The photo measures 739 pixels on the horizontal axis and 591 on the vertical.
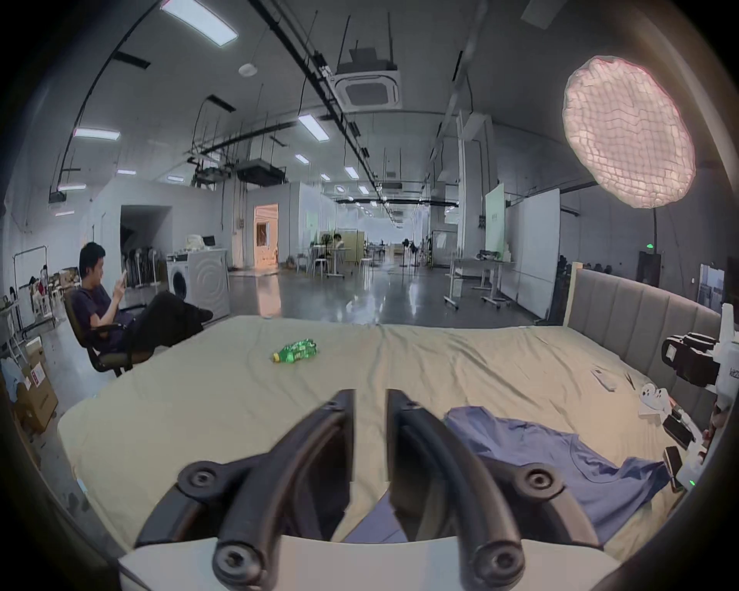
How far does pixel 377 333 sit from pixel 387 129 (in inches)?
278.61

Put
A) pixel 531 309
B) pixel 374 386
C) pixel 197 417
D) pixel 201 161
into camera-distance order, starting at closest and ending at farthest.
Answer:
pixel 197 417 < pixel 374 386 < pixel 531 309 < pixel 201 161

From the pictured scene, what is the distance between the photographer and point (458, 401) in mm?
511

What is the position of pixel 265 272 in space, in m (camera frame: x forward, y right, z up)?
(6.004, -3.074, 0.695)

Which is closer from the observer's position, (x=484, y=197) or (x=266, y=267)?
(x=484, y=197)

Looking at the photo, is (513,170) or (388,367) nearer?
(388,367)

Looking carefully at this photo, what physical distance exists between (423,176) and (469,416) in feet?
28.096

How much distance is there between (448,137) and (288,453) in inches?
298.76

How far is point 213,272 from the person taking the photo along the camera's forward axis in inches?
83.62

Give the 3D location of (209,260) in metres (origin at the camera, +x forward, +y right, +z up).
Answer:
(2.060, -1.820, 0.409)

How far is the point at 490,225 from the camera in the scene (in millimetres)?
3845

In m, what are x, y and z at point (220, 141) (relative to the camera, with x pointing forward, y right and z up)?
(4.527, -4.521, 4.734)

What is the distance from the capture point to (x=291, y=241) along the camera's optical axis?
678.3 cm

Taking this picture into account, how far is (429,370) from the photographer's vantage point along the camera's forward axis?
2.204ft

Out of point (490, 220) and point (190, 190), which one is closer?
point (490, 220)

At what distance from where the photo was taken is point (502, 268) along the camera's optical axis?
151.30 inches

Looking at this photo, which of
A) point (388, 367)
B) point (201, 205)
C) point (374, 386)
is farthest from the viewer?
point (201, 205)

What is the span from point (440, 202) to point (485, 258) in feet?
14.123

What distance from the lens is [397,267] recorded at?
687.6 centimetres

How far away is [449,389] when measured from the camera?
0.568 metres

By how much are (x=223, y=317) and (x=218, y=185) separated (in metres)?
6.280

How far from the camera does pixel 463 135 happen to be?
368.9cm

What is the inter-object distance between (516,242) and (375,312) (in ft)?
9.072
